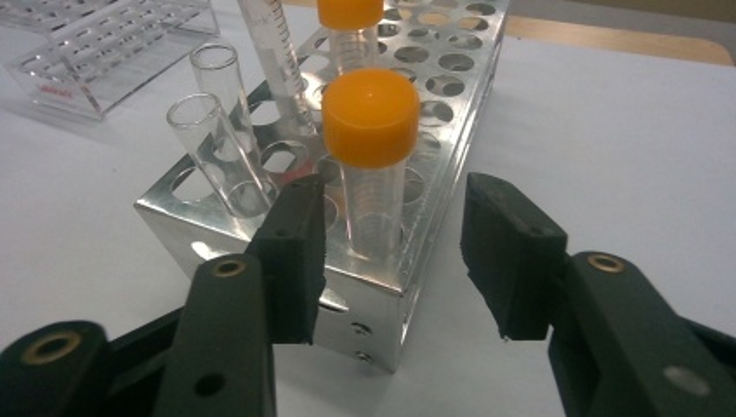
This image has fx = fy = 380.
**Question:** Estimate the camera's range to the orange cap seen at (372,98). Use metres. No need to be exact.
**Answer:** 0.08

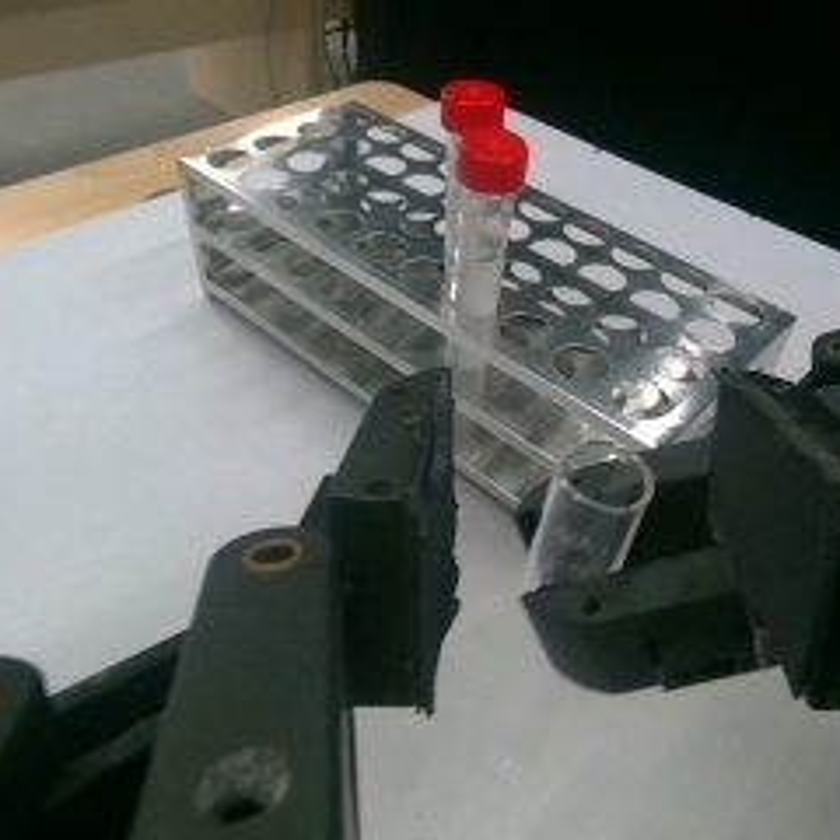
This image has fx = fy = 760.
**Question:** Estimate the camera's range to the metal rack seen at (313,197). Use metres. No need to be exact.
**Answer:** 0.31

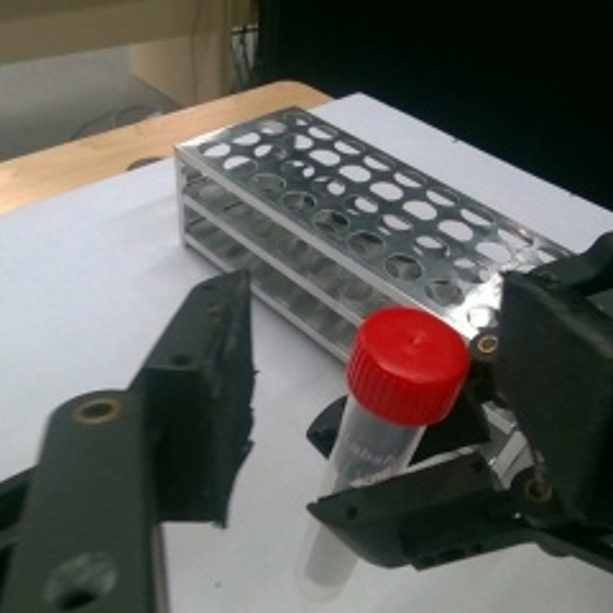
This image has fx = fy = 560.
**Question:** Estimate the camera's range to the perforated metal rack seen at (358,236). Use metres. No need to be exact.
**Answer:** 0.28

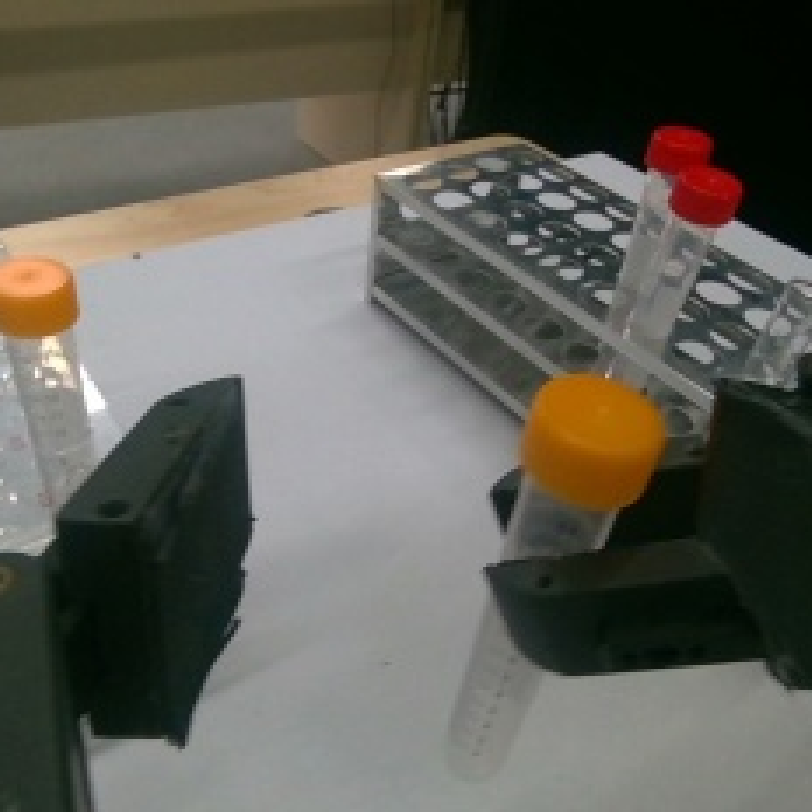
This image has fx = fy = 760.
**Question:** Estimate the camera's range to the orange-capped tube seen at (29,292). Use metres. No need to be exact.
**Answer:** 0.18

